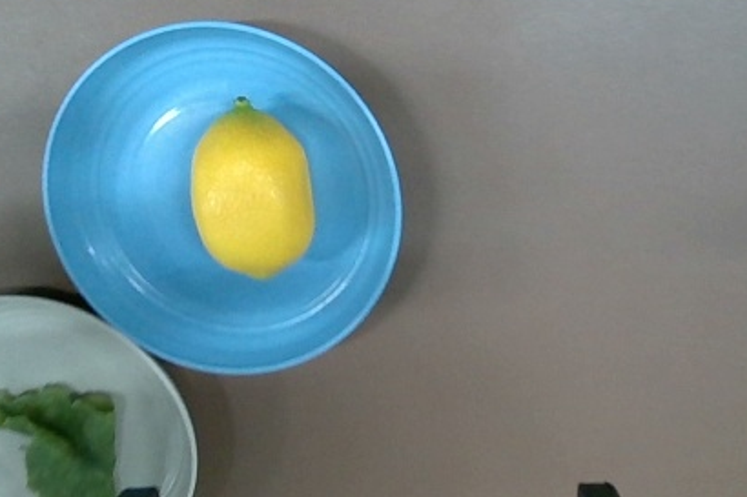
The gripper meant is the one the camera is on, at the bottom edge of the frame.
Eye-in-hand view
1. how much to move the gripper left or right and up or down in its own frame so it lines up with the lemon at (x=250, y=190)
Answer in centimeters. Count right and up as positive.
(-6.8, 6.2)
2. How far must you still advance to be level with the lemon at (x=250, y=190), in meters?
0.187
